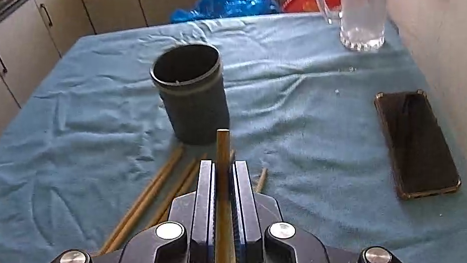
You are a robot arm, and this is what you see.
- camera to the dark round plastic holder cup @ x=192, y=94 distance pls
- 32.8 cm.
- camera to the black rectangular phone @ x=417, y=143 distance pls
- 30.2 cm.
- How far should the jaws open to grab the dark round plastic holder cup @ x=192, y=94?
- 7.2 cm.
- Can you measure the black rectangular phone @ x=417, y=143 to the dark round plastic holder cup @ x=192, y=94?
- 26.8 cm.
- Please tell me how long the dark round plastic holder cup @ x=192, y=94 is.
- 12.6 cm.
